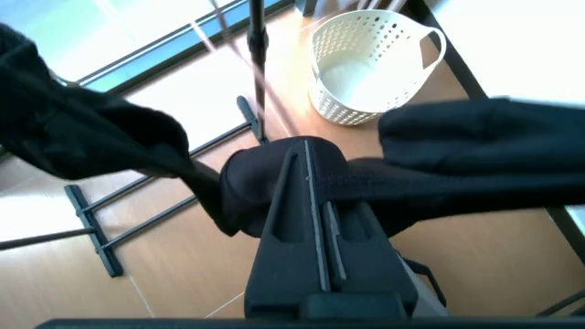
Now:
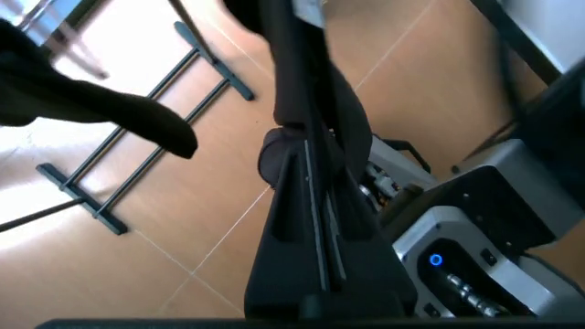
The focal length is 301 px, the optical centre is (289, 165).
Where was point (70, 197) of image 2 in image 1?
[82, 225]
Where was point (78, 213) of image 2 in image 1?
[83, 243]
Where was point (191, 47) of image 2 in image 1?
[245, 121]
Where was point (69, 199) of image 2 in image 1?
[81, 227]
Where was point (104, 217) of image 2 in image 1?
[106, 254]
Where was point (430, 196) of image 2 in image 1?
out of view
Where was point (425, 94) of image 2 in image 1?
[449, 222]
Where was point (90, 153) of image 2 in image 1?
[118, 188]
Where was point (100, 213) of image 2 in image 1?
[103, 249]
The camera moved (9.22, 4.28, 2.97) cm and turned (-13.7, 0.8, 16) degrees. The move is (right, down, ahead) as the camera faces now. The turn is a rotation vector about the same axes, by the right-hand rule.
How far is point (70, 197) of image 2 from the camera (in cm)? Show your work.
In image 1: (82, 225)
Lens distortion: small
With the camera's turn undone = (82, 225) rotated by (13.7, -0.8, -16) degrees = (98, 207)
Parallax in x = 98 - 70 = 28 px
Pixels from centre = 98 - 289 = -191 px
Depth = (focal length * move right - pixels from centre * move ahead) / parallax = (301 * 9.22 - (-191) * 2.97) / 28 = (2775.22 - (-567.27)) / 28 = 3342.49 / 28 = 119.4 cm
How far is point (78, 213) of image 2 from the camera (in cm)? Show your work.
In image 1: (83, 243)
Lens distortion: small
With the camera's turn undone = (83, 243) rotated by (13.7, -0.8, -16) degrees = (106, 222)
Parallax in x = 106 - 78 = 28 px
Pixels from centre = 106 - 289 = -183 px
Depth = (focal length * move right - pixels from centre * move ahead) / parallax = (301 * 9.22 - (-183) * 2.97) / 28 = (2775.22 - (-543.51)) / 28 = 3318.73 / 28 = 118.5 cm
